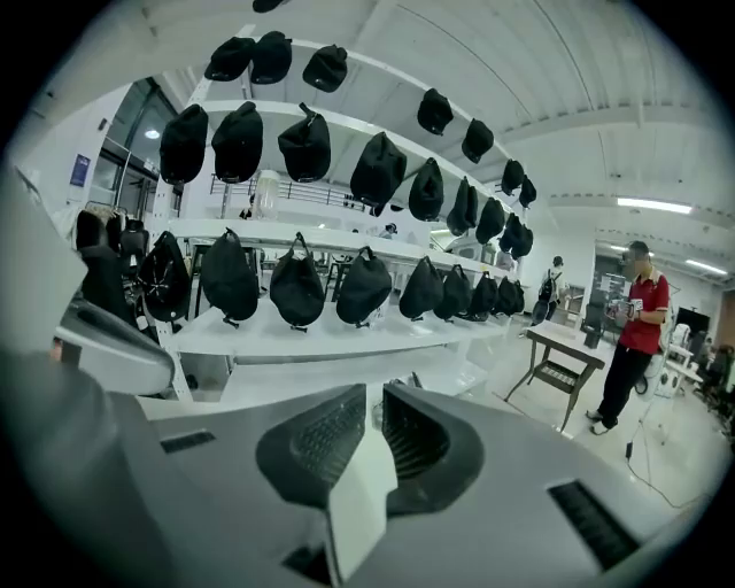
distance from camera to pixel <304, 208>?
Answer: 5173 mm
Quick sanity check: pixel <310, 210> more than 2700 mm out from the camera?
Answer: yes
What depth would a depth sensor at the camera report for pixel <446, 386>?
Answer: 1179 mm
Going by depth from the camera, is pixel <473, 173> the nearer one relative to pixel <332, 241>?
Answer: no
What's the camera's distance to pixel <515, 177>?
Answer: 787 mm
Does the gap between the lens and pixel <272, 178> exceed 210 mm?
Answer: yes
